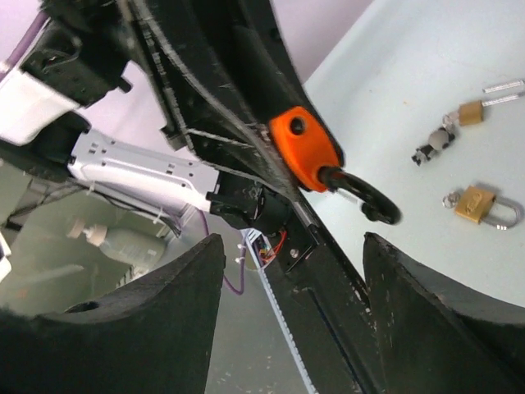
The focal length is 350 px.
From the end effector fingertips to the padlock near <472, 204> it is 31.4 centimeters.
